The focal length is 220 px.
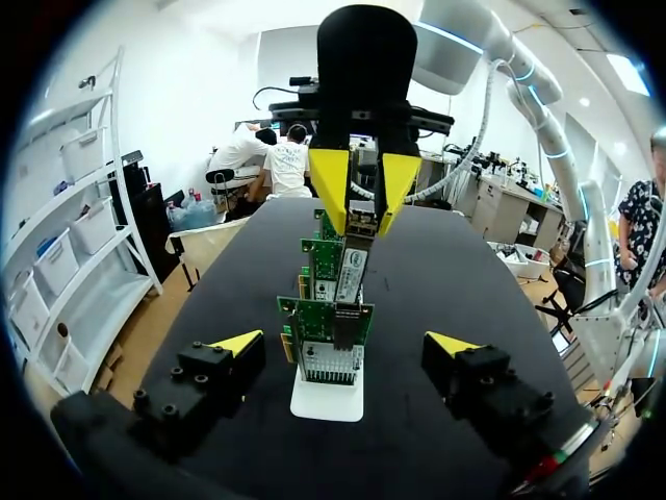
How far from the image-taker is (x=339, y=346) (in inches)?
5.91

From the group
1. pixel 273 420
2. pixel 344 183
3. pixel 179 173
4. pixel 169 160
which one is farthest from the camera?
pixel 179 173

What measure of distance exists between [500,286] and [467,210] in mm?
2086

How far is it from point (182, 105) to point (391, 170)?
9.002 ft

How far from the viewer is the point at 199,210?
157.5cm

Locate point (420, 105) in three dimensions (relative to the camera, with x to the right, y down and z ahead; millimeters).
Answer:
(1044, -1998, 2304)

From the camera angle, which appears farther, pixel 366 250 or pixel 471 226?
pixel 471 226

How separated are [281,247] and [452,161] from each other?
246.5 cm

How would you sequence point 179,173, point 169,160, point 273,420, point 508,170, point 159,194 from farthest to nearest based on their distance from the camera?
1. point 508,170
2. point 179,173
3. point 169,160
4. point 159,194
5. point 273,420

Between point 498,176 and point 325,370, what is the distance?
7.838 ft

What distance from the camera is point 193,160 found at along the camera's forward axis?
1976 millimetres

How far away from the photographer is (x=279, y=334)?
282 millimetres

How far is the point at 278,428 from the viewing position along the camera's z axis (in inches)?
6.79

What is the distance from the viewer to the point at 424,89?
2159 millimetres

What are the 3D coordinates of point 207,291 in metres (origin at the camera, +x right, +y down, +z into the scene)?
(-0.241, 0.064, 0.332)

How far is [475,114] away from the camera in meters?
2.15

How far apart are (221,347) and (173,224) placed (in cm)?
195.3

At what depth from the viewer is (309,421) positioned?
0.18 m

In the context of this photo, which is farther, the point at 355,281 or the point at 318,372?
the point at 318,372

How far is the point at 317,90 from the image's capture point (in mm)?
126

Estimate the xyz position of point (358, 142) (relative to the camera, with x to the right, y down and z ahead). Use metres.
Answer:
(0.191, -1.391, 2.451)

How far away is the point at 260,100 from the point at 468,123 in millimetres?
2948

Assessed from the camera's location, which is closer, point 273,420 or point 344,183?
point 344,183
